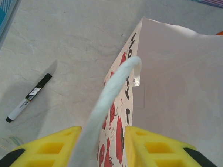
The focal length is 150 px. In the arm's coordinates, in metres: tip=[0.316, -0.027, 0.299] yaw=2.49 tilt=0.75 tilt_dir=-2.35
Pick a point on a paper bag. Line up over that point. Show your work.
Paper bag: at (171, 81)
Where the gripper would land: (90, 124)
Error right in the image ≈ 0.152 m
Error up in the image ≈ 0.079 m
Image right, in the arm's axes = (cos(yaw), sin(yaw)) = (cos(2.49), sin(2.49)) = (-0.795, 0.606)
Image up, in the arm's axes = (-sin(yaw), cos(yaw)) = (-0.606, -0.795)
Move = error right · image right + error up · image up = 0.152 · (-0.795, 0.606) + 0.079 · (-0.606, -0.795) = (-0.169, 0.029) m
New position = tip + move = (0.316, -0.027) + (-0.169, 0.029) = (0.147, 0.002) m
Distance to move = √((-0.169)² + 0.029²) = 0.171 m
Lined up before moving (within 0.02 m)? 0.171 ≥ 0.02, so no
